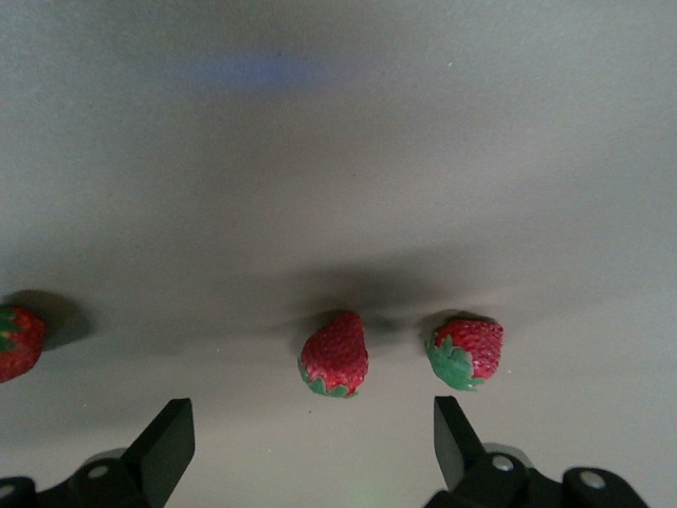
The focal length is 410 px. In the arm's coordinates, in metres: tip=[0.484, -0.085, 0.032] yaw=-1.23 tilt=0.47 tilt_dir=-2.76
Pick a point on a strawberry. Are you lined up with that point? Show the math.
Strawberry: at (334, 359)
Where the gripper would land: (314, 377)
Error right in the image ~ 0.009 m
Error up in the image ~ 0.006 m
Image right, in the arm's axes = (cos(yaw), sin(yaw)) = (cos(-1.23), sin(-1.23)) = (0.334, -0.942)
Image up, in the arm's axes = (-sin(yaw), cos(yaw)) = (0.942, 0.334)
Move = error right * image right + error up * image up = 0.009 * (0.334, -0.942) + 0.006 * (0.942, 0.334) = (0.009, -0.006) m
New position = tip + move = (0.484, -0.085) + (0.009, -0.006) = (0.493, -0.091) m
Distance to move = sqrt(0.009**2 + (-0.006)**2) = 0.011 m
Lined up (within 0.02 m)? 0.011 < 0.02, so yes
